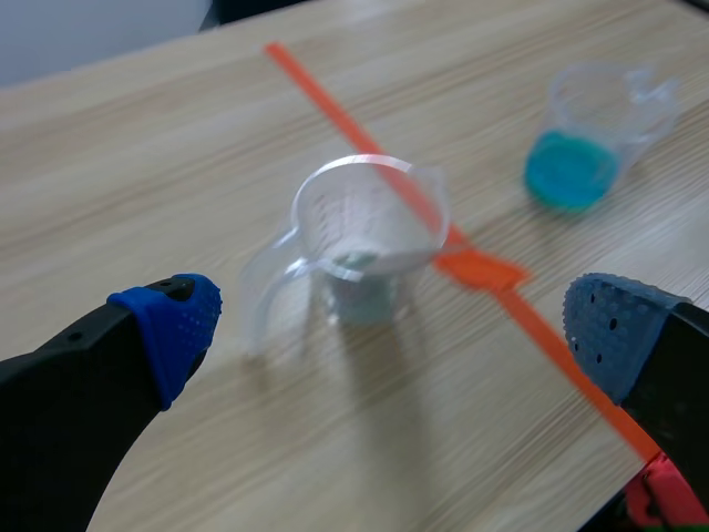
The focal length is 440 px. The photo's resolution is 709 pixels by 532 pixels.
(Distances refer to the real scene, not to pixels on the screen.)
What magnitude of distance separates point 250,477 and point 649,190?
0.414 metres

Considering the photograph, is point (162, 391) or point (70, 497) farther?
point (162, 391)

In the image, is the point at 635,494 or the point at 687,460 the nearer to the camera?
the point at 687,460

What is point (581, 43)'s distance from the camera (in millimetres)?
524

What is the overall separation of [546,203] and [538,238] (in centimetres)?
4.2

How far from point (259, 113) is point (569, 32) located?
403 millimetres

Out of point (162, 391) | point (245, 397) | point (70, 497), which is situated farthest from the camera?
point (245, 397)

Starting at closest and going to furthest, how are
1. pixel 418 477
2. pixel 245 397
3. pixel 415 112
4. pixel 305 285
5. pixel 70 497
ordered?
pixel 70 497
pixel 418 477
pixel 245 397
pixel 305 285
pixel 415 112

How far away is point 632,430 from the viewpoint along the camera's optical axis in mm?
283

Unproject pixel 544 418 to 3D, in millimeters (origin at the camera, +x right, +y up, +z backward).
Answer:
(123, -95, -285)

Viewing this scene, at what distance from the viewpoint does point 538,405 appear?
0.950 feet

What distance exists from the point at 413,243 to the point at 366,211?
42mm

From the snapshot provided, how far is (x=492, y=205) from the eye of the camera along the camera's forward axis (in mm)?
381

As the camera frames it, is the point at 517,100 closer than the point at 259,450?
No

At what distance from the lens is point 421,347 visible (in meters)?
0.309

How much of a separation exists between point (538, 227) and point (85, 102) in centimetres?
45.4

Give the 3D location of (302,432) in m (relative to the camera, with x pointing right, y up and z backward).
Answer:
(-0.035, -0.101, -0.275)

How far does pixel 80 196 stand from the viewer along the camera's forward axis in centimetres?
36.9

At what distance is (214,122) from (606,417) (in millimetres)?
416

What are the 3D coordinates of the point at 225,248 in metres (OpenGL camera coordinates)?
(-0.106, 0.020, -0.347)

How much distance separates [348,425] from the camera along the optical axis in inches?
10.96

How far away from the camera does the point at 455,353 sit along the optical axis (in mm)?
307

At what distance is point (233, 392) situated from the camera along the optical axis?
0.940ft
